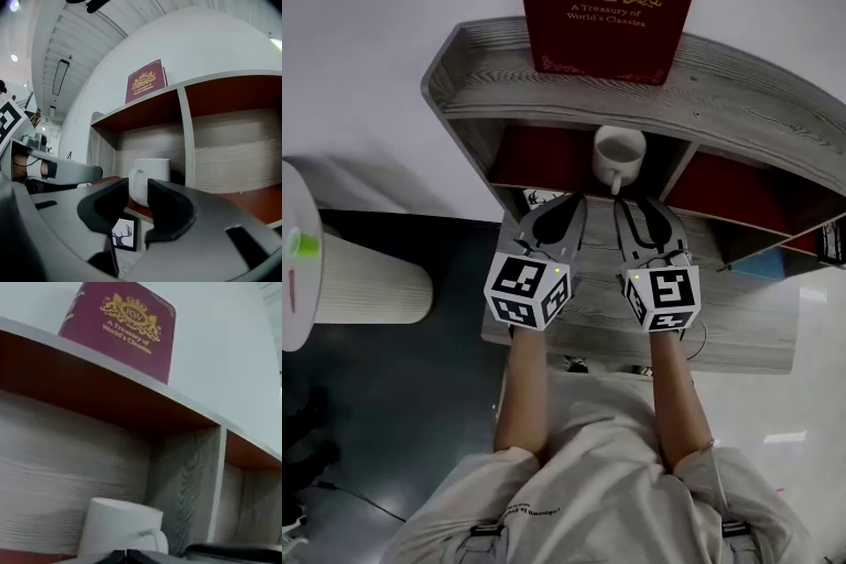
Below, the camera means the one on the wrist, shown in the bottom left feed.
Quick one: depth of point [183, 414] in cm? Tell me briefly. Its depth is about 21.1 centimetres.
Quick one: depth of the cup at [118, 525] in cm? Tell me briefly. Its depth is about 15.1 centimetres.
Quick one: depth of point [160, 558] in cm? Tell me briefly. Its depth is about 8.4 centimetres.
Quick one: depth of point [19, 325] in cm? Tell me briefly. Its depth is about 12.0 centimetres.
